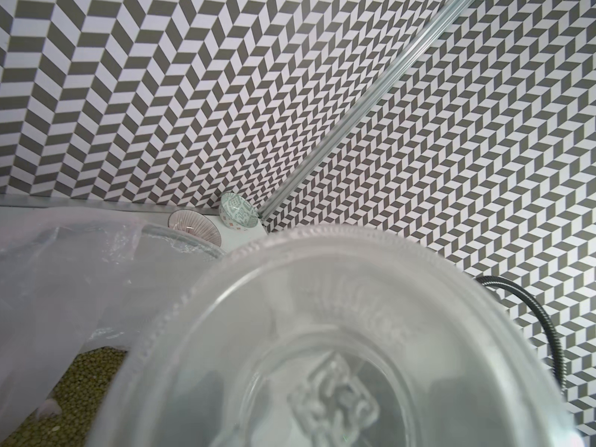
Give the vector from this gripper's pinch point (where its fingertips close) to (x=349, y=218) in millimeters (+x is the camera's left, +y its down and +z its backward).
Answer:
(-154, -66, -661)

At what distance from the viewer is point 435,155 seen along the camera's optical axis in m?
0.630

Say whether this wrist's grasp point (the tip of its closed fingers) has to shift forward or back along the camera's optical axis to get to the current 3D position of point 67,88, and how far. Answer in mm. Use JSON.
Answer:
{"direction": "forward", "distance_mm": 276}

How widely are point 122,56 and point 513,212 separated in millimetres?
774

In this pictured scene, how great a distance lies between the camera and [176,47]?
1.284 feet

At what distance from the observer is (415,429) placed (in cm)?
7.1

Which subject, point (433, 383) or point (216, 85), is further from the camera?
point (216, 85)

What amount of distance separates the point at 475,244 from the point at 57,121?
82.4 centimetres

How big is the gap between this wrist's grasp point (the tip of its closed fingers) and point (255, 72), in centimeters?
51.7

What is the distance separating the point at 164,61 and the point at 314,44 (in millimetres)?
276

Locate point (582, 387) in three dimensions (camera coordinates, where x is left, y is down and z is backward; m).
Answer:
(-0.602, 0.324, -0.472)

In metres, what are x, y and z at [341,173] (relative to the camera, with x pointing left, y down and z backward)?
(-0.136, -0.143, -0.771)

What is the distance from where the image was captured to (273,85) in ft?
1.748

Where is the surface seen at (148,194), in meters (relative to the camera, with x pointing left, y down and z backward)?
(0.336, -0.059, -0.589)

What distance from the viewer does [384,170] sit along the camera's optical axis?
700mm

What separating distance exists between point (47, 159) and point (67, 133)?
0.059m

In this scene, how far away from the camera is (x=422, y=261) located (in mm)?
69

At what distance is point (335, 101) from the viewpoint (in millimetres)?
679

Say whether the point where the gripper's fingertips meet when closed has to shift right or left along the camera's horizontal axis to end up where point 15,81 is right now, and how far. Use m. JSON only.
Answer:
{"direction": "left", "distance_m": 0.351}

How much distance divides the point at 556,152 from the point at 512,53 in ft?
0.753

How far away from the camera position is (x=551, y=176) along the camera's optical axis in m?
0.508

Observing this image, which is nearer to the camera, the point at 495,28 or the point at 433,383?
the point at 433,383

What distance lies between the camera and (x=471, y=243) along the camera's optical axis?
585mm

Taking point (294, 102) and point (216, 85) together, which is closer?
point (216, 85)

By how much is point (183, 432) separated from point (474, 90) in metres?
0.776

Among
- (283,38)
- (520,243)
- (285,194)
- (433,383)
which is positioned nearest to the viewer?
(433,383)

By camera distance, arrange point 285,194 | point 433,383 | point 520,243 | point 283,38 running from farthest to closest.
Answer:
point 285,194
point 520,243
point 283,38
point 433,383
